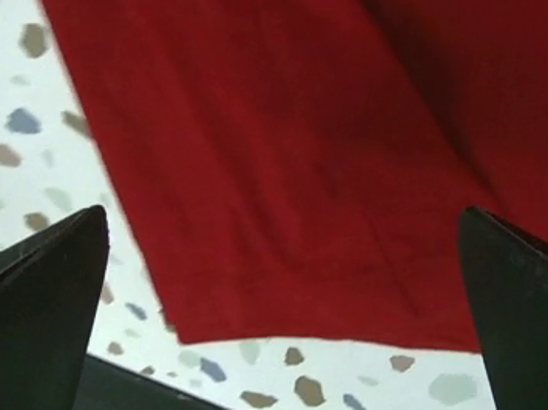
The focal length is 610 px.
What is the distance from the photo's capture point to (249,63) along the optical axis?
0.198m

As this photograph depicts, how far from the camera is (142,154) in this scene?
23.8cm

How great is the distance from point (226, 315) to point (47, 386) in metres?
0.158

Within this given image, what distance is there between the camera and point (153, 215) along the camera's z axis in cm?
25.3

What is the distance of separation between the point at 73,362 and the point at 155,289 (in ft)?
0.493

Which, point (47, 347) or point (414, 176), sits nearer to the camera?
point (47, 347)

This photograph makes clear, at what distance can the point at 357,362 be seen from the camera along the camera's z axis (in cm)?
26.0

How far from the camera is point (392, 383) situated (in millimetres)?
259

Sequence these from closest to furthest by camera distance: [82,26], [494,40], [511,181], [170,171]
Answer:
1. [494,40]
2. [511,181]
3. [82,26]
4. [170,171]

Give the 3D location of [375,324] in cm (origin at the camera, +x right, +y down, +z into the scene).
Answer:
(4.0, 4.6, 24.1)

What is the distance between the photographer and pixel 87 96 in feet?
0.764

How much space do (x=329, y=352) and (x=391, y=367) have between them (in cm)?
2.6

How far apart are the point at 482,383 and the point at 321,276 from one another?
0.075 m

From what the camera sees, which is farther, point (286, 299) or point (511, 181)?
point (286, 299)

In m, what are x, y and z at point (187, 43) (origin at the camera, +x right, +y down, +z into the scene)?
(-0.029, -0.055, 0.203)

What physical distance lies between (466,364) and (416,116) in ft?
0.351

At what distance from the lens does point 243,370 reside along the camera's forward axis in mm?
293

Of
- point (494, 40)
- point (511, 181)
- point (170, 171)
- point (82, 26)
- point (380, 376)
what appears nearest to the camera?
point (494, 40)

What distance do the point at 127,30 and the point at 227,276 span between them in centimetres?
10.9

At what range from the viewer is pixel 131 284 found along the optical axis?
28.9cm

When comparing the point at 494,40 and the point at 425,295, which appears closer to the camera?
the point at 494,40

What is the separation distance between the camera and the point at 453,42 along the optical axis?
6.70 inches

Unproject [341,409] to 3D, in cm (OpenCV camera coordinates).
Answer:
(3.1, 9.1, 28.0)
